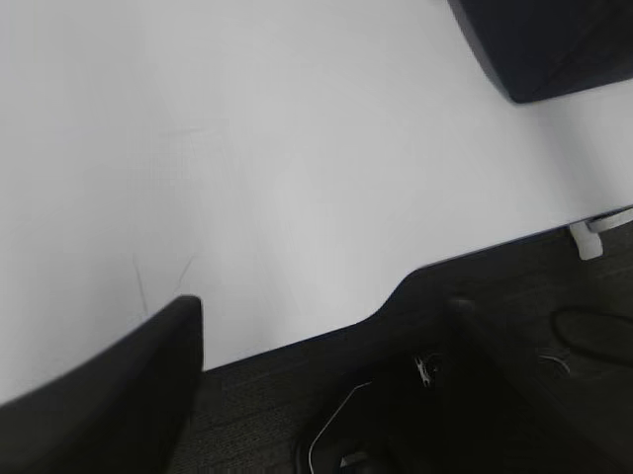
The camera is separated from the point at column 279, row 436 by 1.005 metres.
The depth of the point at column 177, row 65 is 0.401 metres.
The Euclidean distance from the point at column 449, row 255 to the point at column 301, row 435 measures 0.769 metres.
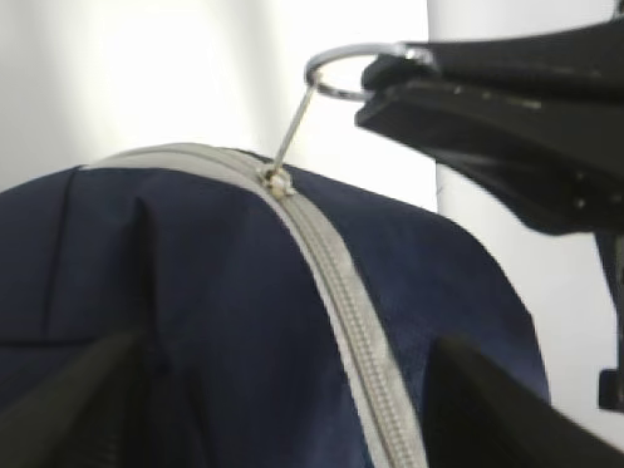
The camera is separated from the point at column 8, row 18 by 0.266 metres.
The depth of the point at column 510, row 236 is 0.732 metres.
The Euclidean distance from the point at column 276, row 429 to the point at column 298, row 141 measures 0.377 metres.
